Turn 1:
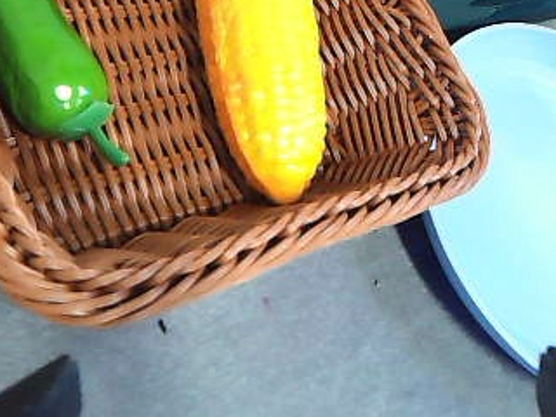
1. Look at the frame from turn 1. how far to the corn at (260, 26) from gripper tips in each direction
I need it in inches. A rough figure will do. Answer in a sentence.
In the tool frame, the corn at (260, 26) is offset from the fingertips by 1 inch to the left, 1 inch up and 7 inches forward.
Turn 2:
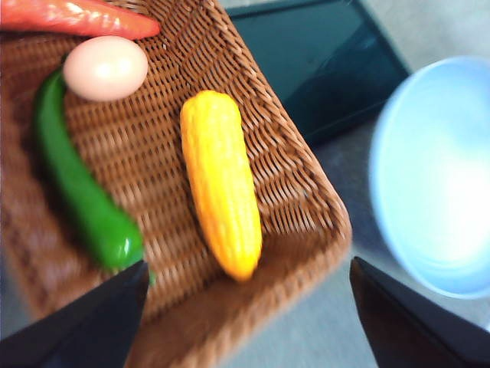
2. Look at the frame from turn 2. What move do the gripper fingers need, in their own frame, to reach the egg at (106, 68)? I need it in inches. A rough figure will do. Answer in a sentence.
The move that takes the tool tip to the egg at (106, 68), in its own frame, is 4 inches to the left, 2 inches up and 6 inches forward.
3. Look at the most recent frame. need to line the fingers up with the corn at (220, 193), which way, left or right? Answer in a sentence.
With the gripper as reference, the corn at (220, 193) sits to the left.
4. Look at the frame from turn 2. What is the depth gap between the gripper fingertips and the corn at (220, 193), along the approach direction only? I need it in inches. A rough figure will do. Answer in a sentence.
The approach-axis offset between the TCP and the corn at (220, 193) is 4 inches.
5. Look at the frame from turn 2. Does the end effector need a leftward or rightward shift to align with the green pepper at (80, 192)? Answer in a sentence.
To reach the green pepper at (80, 192), the hand has to go left.
